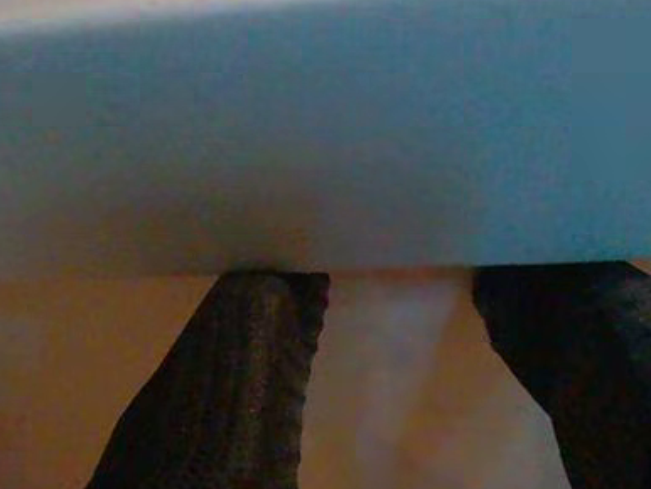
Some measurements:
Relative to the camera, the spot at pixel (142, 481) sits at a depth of 0.061 m.
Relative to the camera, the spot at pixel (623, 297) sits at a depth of 0.069 m.
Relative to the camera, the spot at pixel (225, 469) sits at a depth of 0.062 m.
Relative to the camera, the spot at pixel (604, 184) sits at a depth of 0.065 m.
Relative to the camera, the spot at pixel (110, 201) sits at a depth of 0.076 m.
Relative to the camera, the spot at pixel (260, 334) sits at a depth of 0.071 m.
